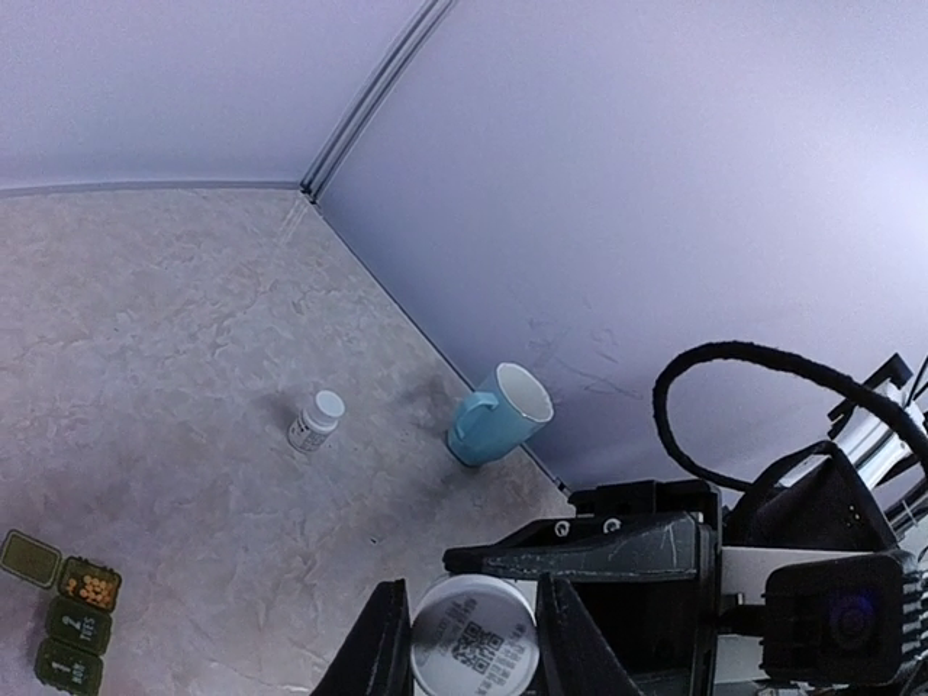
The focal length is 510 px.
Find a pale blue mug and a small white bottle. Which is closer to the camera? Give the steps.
Pale blue mug: pixel (511, 406), depth ≈ 52.2 cm
Small white bottle: pixel (316, 419), depth ≈ 43.3 cm
Compare the depths: 43.3 < 52.2
Closer to the camera: small white bottle
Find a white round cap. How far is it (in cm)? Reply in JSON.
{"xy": [474, 638], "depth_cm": 8.5}
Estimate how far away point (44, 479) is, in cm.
27.0
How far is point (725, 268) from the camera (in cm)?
59.7
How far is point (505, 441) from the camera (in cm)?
55.5
